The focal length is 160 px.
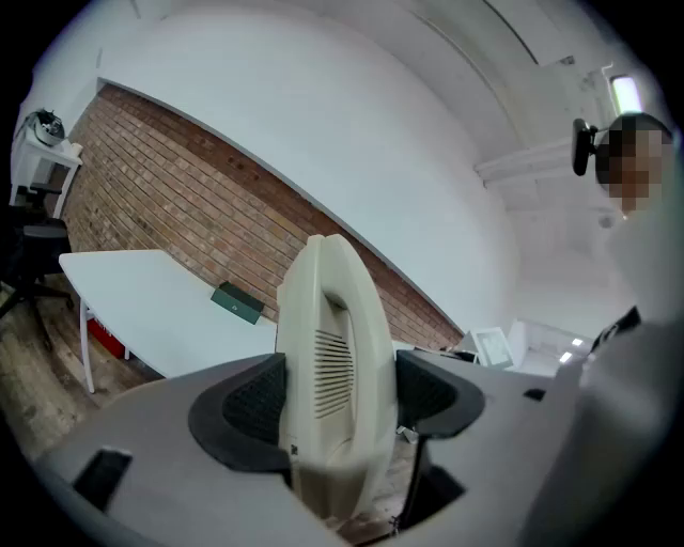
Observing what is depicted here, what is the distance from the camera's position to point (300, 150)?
68.2cm

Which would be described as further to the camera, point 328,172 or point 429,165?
point 429,165

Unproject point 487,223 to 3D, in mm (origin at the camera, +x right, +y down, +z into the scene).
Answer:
(1489, -518, 1278)

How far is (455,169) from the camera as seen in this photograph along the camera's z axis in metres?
1.050

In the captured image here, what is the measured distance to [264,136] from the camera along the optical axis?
0.610 meters

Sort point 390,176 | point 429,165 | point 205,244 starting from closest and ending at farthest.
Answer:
point 205,244
point 390,176
point 429,165

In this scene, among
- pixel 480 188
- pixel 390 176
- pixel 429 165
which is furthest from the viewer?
pixel 480 188

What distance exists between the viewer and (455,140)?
1024 millimetres

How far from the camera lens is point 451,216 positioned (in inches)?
42.31

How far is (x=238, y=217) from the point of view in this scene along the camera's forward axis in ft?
2.483

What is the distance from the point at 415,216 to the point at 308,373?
3.591ft

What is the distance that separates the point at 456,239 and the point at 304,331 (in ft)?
4.710

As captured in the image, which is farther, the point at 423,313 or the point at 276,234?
the point at 423,313

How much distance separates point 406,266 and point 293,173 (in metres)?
0.832

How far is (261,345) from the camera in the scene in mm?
632

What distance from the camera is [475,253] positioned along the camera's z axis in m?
1.238

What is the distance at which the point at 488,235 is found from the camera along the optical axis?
1.307 m

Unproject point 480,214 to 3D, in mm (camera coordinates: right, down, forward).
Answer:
(1323, -577, 1214)

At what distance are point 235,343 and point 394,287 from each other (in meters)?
1.016

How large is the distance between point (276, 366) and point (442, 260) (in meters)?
1.298

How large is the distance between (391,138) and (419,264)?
85.3cm

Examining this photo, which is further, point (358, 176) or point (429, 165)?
point (429, 165)

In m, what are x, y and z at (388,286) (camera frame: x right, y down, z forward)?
(0.331, 0.089, 1.120)
